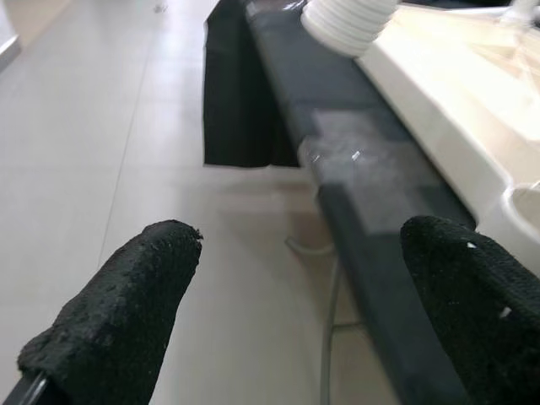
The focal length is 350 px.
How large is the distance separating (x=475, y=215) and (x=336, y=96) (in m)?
0.189

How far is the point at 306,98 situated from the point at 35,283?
91.3 cm

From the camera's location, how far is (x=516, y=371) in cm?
6.1

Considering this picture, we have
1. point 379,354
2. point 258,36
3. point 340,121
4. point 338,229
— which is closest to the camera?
point 379,354

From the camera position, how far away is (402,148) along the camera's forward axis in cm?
30.3

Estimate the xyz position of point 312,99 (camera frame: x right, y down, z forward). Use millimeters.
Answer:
(37, -105, 346)

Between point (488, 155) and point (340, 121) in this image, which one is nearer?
point (488, 155)

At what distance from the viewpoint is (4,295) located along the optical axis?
0.858 m

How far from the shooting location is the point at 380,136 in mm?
312

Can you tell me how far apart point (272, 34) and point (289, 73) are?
0.432ft

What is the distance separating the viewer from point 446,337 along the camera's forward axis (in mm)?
79

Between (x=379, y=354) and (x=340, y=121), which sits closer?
(x=379, y=354)

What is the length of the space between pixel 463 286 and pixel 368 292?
0.116 meters

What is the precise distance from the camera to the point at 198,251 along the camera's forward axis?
10.5 centimetres

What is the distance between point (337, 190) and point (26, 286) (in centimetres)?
96.7

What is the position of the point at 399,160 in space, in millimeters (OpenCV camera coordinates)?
(103, -37, 287)

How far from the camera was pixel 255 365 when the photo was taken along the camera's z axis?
82.1 centimetres

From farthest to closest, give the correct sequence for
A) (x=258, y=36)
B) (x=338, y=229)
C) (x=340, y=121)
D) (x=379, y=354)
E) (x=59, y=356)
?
(x=258, y=36) > (x=340, y=121) > (x=338, y=229) > (x=379, y=354) > (x=59, y=356)

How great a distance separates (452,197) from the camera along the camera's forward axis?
0.849 feet

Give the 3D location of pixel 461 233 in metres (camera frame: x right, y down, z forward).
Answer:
(0.044, 0.007, 0.081)

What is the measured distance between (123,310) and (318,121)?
0.280 metres

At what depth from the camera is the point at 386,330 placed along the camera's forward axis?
0.556 ft

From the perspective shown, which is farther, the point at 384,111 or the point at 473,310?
the point at 384,111
